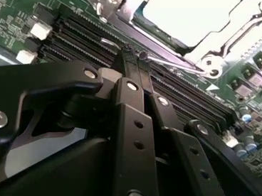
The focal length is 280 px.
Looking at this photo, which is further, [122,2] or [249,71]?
[249,71]

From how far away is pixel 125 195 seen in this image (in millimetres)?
64

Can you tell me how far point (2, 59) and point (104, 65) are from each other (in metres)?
0.06

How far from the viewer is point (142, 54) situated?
0.542ft

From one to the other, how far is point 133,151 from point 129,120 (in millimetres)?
15

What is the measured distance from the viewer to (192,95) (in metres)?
0.20

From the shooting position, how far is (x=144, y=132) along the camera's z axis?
0.09 meters

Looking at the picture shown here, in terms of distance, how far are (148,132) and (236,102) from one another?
0.13 metres

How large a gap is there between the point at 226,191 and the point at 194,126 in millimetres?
29

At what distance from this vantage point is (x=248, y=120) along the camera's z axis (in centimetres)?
20.4

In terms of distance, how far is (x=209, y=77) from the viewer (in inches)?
7.47

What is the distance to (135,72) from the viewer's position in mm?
139

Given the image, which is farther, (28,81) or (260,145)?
(260,145)

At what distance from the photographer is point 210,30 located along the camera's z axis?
16.1 cm

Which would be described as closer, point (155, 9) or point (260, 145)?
point (155, 9)

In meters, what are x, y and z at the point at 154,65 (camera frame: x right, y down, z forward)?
(0.015, -0.021, 0.181)

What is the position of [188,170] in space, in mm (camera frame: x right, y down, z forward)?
(17, 21, 85)

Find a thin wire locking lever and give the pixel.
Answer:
[180,64]
